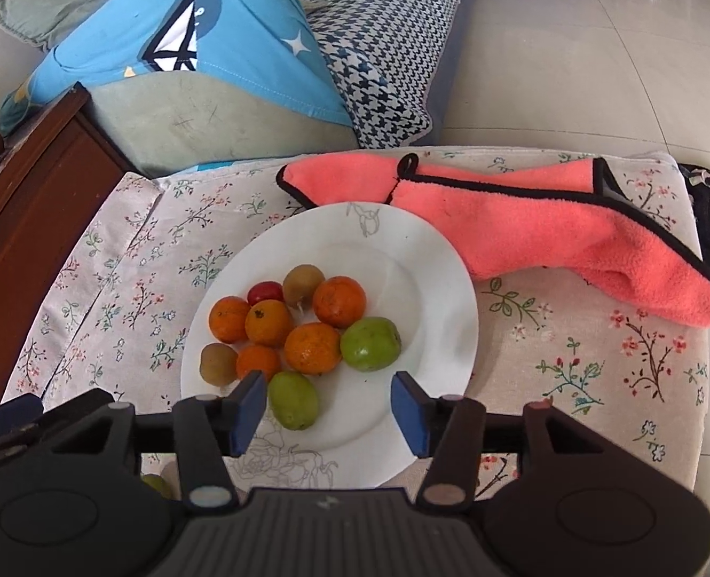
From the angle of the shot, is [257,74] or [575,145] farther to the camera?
[575,145]

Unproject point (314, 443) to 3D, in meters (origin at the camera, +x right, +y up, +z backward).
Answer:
(-0.022, -0.087, -0.212)

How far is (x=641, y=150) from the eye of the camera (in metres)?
0.613

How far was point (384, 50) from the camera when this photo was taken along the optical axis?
467 millimetres

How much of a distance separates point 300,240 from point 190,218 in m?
0.167

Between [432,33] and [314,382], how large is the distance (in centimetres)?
72.0

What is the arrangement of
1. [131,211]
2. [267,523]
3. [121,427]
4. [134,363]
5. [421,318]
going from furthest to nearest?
[131,211] > [134,363] > [421,318] > [121,427] > [267,523]

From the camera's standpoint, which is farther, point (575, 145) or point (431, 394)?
point (575, 145)

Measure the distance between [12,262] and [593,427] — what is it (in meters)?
0.542

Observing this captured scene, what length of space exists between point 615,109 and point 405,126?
22.97 inches

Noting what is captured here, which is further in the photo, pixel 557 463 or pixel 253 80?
pixel 253 80

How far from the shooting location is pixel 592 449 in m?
0.067

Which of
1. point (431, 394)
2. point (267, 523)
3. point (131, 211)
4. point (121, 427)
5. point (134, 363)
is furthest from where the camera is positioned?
point (131, 211)

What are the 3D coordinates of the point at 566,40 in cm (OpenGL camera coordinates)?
(63.3, 71.4, -87.3)

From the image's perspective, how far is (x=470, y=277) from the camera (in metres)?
0.228

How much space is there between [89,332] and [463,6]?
3.916ft

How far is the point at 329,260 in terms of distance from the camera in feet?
0.906

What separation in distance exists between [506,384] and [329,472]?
0.106 m

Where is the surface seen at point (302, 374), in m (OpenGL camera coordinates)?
(-0.029, -0.049, -0.220)

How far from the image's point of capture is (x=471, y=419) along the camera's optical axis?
3.33 inches

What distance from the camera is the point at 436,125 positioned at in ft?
2.126

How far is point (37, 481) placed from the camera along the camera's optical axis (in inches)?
1.81

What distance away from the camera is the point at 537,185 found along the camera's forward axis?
0.736ft
